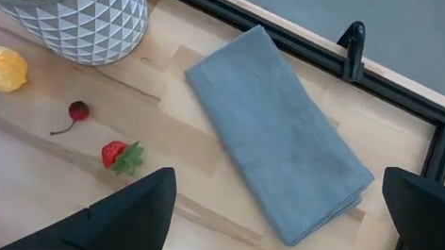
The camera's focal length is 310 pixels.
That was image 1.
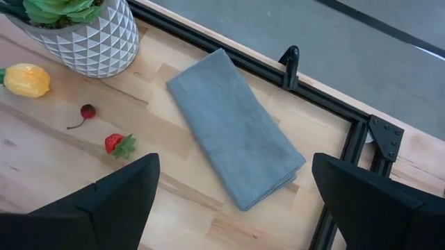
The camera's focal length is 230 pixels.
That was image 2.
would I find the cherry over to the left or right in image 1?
Left
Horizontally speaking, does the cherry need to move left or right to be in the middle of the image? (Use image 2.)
Right
